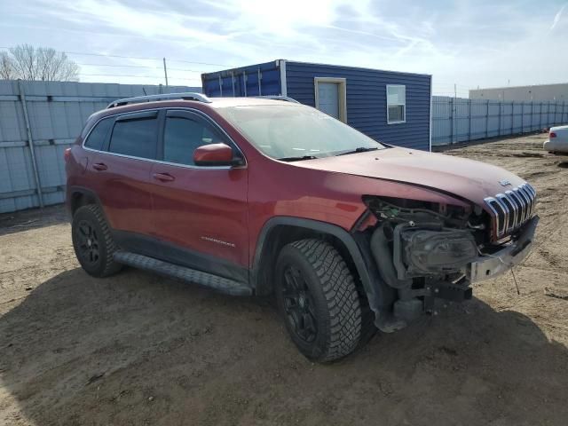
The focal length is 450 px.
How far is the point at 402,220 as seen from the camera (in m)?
2.68

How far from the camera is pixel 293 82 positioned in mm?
10438

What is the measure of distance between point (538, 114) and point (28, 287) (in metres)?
38.1

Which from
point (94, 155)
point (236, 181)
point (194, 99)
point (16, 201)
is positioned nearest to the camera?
point (236, 181)

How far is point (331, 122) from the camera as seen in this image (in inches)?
169

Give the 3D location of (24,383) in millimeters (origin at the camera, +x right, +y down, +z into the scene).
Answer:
(-1728, 1137, 3012)

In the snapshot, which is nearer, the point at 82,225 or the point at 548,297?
the point at 548,297

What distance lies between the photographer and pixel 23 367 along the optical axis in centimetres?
322

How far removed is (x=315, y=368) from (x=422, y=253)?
1096 millimetres

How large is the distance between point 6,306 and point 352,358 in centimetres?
340

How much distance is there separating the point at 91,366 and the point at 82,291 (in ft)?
5.32

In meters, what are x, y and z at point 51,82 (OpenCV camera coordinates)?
(-5.00, -2.81, 9.70)

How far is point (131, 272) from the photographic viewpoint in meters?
5.09

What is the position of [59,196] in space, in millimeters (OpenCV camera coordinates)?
(-5027, -367, 10109)

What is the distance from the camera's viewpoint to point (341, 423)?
2.50 metres

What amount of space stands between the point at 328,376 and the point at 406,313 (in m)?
0.67

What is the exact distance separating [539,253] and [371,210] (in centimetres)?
328

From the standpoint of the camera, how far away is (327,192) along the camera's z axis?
2.85 meters

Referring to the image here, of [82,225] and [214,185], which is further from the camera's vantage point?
[82,225]

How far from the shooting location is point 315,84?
434 inches

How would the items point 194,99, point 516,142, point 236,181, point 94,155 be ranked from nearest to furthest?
point 236,181 < point 194,99 < point 94,155 < point 516,142

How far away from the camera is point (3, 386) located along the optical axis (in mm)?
2992

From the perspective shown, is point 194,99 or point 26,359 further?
point 194,99
